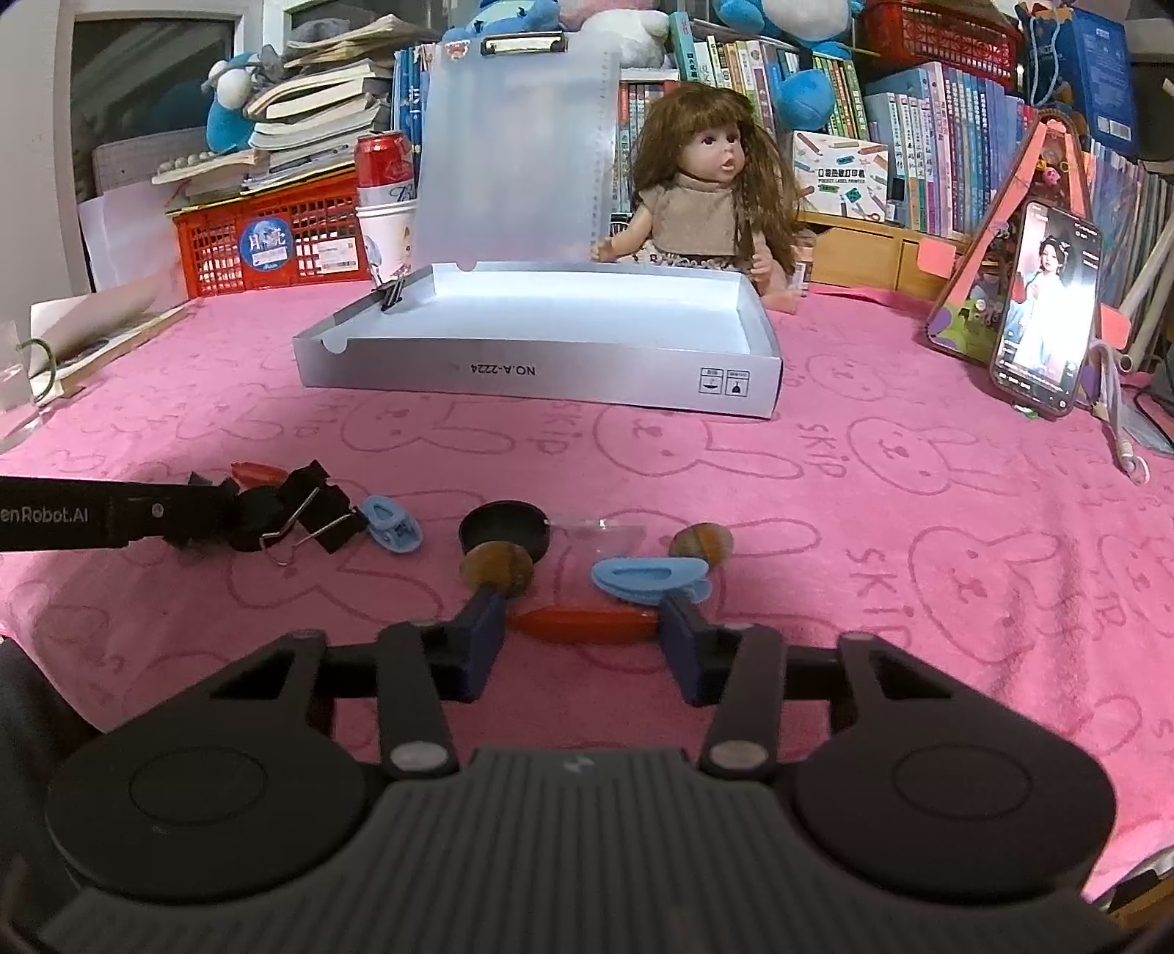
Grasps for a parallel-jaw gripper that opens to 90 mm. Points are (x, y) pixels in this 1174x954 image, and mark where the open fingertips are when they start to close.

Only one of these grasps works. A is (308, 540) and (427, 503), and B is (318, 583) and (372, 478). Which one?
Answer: B

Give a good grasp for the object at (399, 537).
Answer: [[338, 560], [371, 492]]

